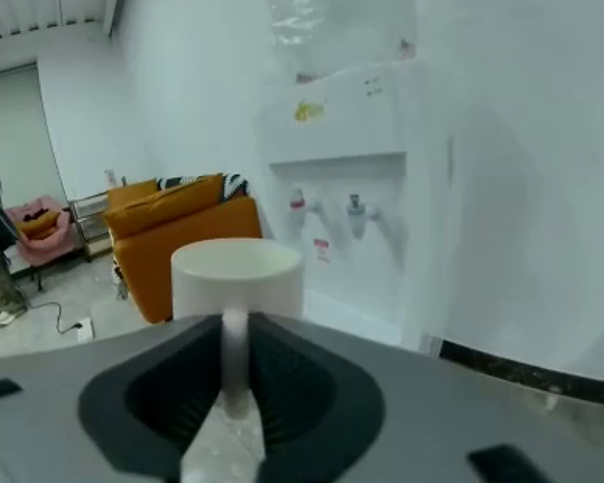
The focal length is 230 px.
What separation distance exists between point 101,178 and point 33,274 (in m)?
1.434

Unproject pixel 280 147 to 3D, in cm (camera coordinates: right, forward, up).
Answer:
(-3.0, 37.2, 15.6)

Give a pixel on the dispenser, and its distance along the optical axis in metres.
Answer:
(344, 162), 0.331 metres

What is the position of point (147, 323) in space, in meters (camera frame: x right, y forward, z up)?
(-0.805, 1.085, -0.482)

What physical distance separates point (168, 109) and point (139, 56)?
0.829 m

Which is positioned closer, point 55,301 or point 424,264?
point 424,264

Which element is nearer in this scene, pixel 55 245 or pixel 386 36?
pixel 386 36

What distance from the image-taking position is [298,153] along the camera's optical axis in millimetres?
354

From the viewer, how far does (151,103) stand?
1539mm

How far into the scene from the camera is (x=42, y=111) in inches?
54.14

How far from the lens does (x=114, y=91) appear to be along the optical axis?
1819mm

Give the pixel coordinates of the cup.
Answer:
(235, 268)

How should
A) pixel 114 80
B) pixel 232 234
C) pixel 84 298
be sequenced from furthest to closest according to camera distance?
pixel 114 80, pixel 84 298, pixel 232 234

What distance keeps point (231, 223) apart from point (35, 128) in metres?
2.933

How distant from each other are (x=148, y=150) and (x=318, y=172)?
2501mm

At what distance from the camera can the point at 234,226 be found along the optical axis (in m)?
1.082

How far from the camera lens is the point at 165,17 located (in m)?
0.918

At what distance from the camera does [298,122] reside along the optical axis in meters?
0.325

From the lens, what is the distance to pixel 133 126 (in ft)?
6.845
